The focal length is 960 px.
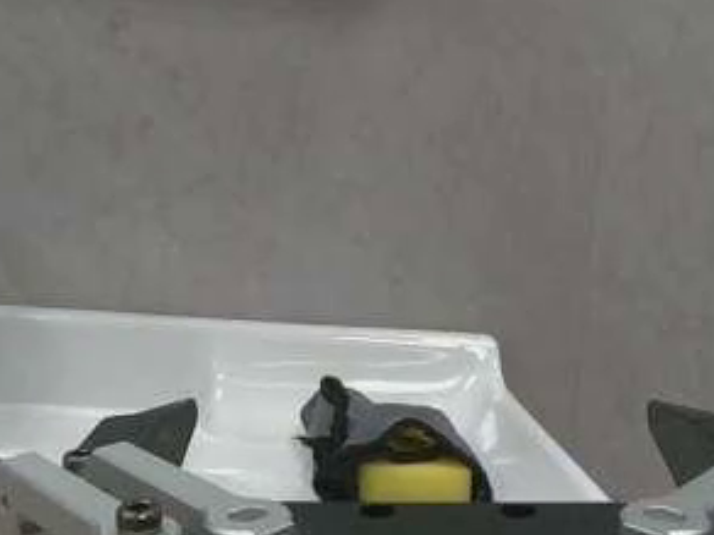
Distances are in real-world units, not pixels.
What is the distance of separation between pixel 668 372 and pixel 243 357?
355mm

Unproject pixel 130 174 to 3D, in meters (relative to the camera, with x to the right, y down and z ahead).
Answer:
(-0.171, -0.071, 0.723)

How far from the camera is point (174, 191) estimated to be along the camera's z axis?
72.9 cm

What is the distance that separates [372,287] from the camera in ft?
2.487

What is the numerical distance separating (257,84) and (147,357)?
222mm

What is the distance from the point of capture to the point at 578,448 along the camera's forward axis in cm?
80.4

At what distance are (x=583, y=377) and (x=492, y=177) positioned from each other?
0.608ft

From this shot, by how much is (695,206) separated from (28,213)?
0.527m

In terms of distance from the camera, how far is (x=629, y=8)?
29.01 inches

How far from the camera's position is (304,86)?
72.4 cm

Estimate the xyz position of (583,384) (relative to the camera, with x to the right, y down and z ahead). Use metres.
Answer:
(0.187, 0.096, 0.794)

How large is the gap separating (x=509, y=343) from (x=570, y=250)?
9.0 cm

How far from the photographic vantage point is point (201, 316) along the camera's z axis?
74.7 centimetres

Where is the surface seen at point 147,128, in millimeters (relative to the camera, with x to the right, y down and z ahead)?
(-158, -106, 718)

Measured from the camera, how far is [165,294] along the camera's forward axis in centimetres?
74.2

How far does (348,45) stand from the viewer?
72.2cm

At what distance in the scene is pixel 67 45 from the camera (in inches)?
27.65

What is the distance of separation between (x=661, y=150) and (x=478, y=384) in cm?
24.2
